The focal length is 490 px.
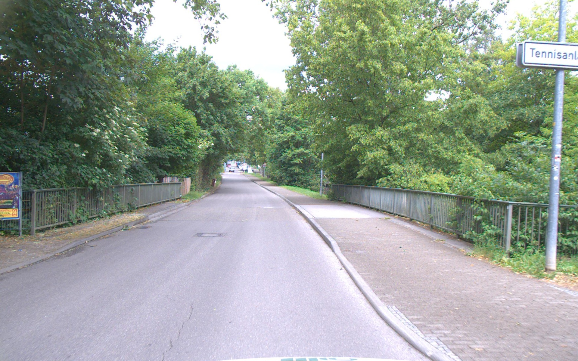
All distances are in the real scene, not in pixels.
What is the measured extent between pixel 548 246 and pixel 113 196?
42.1 feet

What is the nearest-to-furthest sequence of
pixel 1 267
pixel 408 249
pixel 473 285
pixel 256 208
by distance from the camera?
pixel 473 285 → pixel 1 267 → pixel 408 249 → pixel 256 208

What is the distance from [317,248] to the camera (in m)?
10.3

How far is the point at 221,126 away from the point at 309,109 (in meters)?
15.6

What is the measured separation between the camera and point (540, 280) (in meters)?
6.95

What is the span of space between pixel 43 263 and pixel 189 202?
57.7ft

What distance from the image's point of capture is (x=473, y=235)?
9.68 metres

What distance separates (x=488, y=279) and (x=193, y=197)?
984 inches

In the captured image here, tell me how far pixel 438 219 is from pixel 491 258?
4.12 m

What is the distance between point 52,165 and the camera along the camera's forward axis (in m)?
11.5

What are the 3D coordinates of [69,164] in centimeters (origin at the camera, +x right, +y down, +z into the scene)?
(-582, -32, 1262)

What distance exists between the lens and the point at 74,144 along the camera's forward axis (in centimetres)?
1229

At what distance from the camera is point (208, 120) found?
3898 centimetres

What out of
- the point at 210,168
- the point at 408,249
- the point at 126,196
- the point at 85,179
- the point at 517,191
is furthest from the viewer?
the point at 210,168

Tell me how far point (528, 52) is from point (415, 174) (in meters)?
13.7

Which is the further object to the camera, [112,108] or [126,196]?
[126,196]

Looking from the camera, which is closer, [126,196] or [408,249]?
[408,249]

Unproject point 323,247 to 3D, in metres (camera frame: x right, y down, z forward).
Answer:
(0.64, 1.44, 10.51)

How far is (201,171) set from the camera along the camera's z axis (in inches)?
1546

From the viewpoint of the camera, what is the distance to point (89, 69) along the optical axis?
1005 cm

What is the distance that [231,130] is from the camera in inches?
1563

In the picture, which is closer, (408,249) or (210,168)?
(408,249)

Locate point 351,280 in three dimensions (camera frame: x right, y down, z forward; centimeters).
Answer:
(87, 149, 735)
